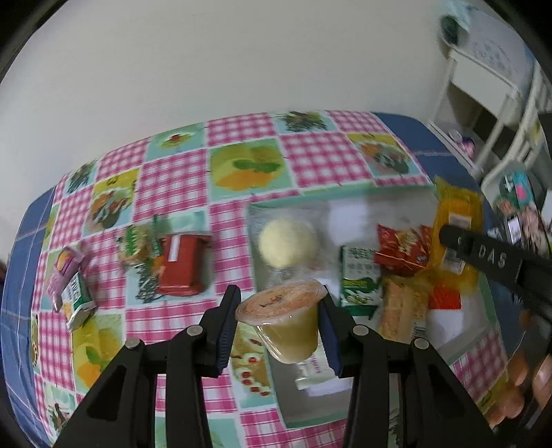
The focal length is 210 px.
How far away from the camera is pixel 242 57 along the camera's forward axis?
0.273 m

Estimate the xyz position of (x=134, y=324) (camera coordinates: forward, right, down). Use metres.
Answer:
(0.189, -0.161, 0.101)

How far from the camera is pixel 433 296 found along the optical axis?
18.8 centimetres

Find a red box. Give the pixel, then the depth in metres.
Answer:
(183, 265), 0.200 metres

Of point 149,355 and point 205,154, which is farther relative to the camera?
point 205,154

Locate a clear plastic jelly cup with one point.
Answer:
(286, 321)

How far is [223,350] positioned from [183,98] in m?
0.413

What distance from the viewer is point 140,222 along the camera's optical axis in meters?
0.257

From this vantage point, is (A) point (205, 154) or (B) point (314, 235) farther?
(A) point (205, 154)

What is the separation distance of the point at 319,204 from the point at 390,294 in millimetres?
132

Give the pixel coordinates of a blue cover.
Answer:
(21, 248)

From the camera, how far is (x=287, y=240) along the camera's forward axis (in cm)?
19.8

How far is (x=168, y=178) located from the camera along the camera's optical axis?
29.2 cm

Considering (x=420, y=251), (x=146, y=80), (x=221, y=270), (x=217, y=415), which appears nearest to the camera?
(x=217, y=415)

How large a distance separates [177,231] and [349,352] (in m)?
0.245

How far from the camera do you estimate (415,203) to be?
266 mm

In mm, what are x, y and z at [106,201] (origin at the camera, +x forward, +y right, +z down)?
(277, -290, -62)

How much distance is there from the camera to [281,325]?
88 mm

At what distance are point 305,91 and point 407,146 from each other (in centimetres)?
23.5

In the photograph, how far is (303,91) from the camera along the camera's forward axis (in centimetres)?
35.3

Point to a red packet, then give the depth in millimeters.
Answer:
(402, 250), 187 millimeters
